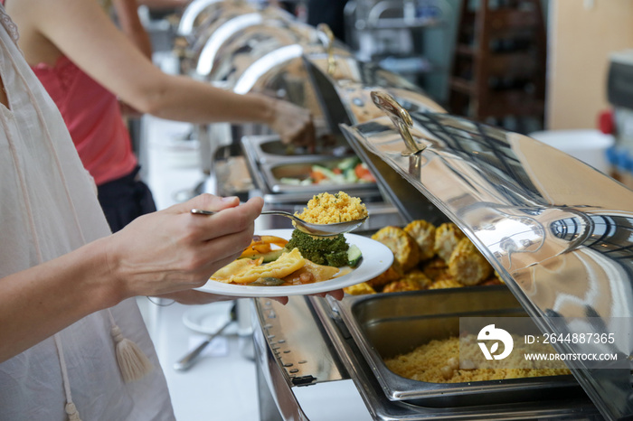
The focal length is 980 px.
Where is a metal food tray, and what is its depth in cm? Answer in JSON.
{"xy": [439, 322], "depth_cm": 130.2}
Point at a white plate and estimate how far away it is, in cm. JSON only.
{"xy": [357, 275], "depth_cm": 113.0}
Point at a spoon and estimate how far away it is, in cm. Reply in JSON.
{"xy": [303, 223], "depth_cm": 113.8}
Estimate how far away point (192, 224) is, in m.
0.943
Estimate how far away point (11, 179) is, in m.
1.093
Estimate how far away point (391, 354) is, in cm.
129.7
